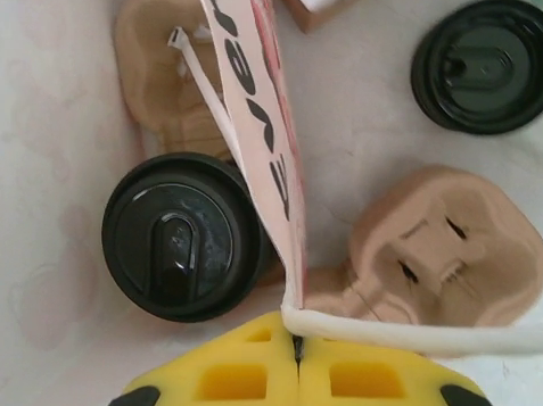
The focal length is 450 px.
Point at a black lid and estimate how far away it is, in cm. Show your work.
Pixel: (490, 64)
Opposite edges: (459, 9), (518, 126)
Size in pixels = sqrt((518 - 459)**2 + (126 - 9)**2) = 131 px
Actual size ~ 8.6 cm
Distance = focal length * actual size / size in pixels = 450 * 8.6 / 131 = 29.5 cm
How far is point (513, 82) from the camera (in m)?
0.304
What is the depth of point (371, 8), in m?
0.342
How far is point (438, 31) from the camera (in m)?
0.292
